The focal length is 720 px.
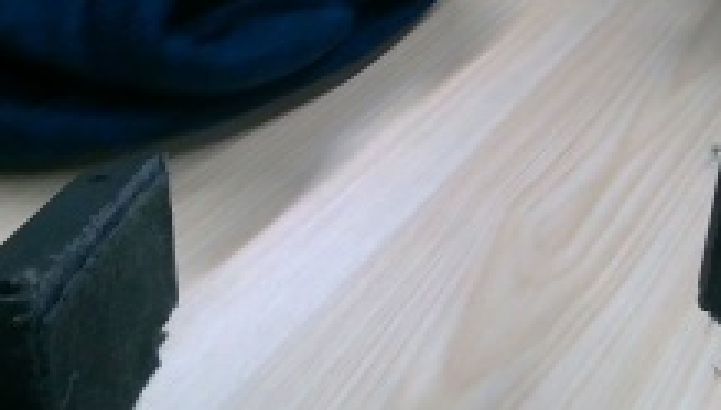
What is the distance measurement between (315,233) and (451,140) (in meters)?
0.06

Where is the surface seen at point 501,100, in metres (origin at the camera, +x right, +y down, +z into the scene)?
(0.049, -0.036, 0.246)

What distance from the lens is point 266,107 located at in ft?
0.74

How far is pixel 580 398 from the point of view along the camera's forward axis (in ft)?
0.57

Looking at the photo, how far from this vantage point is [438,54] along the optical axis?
0.846ft

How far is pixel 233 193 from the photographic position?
7.93 inches

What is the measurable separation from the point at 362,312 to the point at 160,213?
0.10 m

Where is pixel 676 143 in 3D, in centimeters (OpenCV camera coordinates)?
(11.0, -2.1, 24.5)

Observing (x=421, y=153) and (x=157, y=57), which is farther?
(x=421, y=153)

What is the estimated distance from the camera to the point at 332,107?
0.23 meters

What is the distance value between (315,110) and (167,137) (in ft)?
0.16

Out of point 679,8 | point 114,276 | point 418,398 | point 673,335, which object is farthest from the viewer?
point 679,8

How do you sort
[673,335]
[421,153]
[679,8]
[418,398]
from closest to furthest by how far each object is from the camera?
1. [418,398]
2. [673,335]
3. [421,153]
4. [679,8]

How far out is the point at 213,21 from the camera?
18.9 cm

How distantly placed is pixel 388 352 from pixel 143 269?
104mm

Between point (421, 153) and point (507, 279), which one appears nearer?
point (507, 279)

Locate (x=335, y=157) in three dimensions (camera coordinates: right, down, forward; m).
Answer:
(-0.007, -0.015, 0.216)

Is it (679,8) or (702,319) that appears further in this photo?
(679,8)

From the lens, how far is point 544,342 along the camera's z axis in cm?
18.4

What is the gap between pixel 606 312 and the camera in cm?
19.3

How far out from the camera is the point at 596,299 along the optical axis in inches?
7.70

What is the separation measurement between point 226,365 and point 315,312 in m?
0.03

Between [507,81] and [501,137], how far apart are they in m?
0.03
